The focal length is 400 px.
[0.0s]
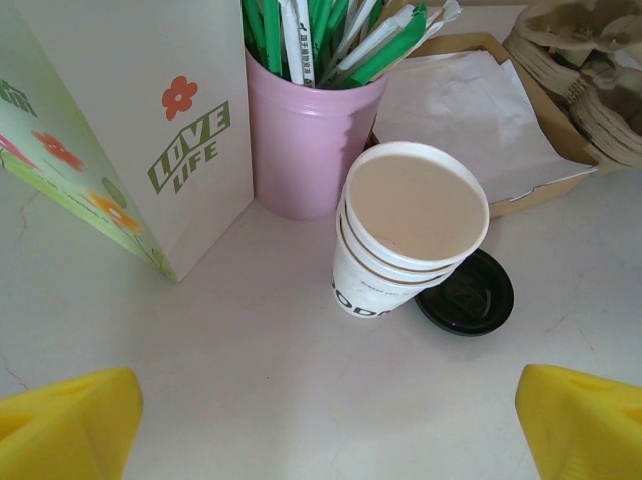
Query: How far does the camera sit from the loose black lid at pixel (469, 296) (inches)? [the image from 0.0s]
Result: around 14.1 in
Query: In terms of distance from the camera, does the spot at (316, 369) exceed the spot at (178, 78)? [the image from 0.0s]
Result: yes
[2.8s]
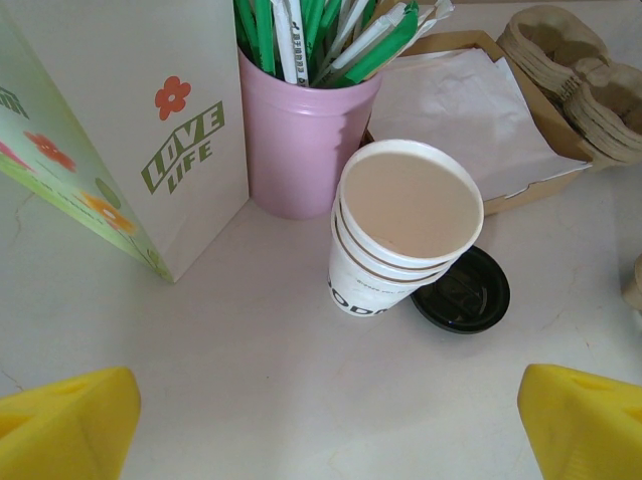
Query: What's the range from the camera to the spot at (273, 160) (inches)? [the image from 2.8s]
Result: around 12.5 in
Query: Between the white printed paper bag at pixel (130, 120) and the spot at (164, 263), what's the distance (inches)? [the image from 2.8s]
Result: around 5.2 in
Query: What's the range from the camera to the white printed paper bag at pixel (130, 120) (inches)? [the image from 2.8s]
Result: around 7.7 in
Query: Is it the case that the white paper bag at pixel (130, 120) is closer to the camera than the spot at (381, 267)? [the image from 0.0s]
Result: yes
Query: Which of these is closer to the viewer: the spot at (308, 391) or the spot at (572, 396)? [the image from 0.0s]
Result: the spot at (572, 396)
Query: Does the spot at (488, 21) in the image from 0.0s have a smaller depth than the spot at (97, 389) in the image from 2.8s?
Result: no
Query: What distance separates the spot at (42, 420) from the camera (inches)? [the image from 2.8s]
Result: around 2.6 in
